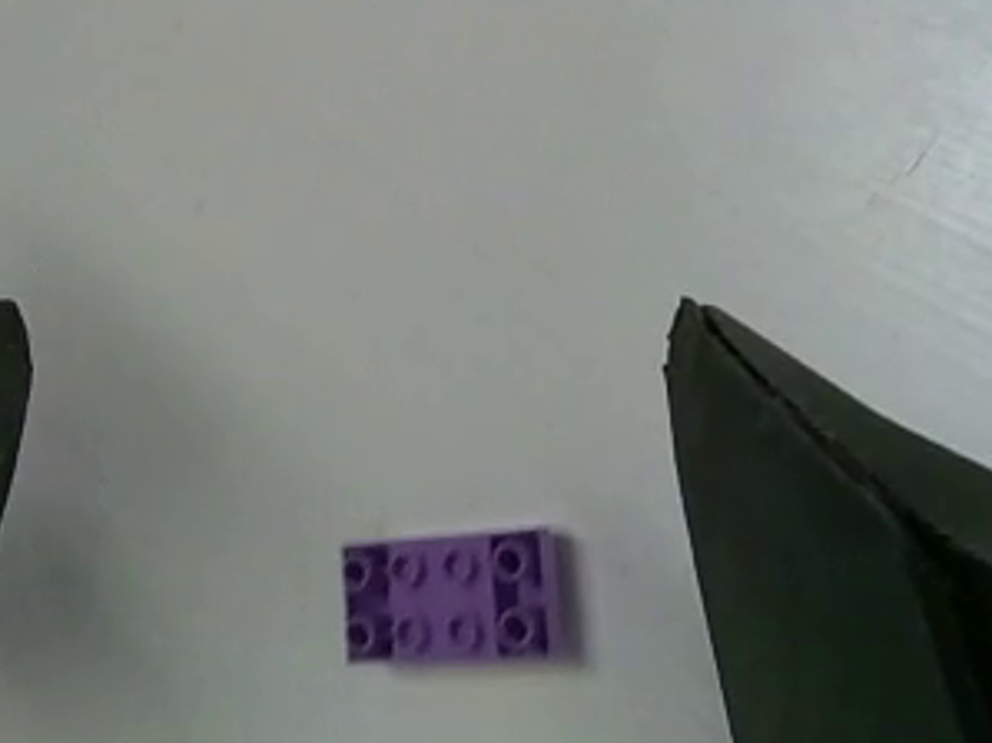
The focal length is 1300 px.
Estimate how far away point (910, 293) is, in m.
0.301
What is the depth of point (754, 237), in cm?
32.5
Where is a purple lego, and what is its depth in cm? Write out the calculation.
Position in the image: (426, 598)
Edge pixels: (453, 538), (462, 660)
Size in pixels = √((462 - 453)² + (660 - 538)²) = 122 px
Actual size ≈ 3.0 cm
Depth = focal length · actual size / size in pixels = 1300 · 3.0 / 122 = 32.0 cm
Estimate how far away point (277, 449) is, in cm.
39.9
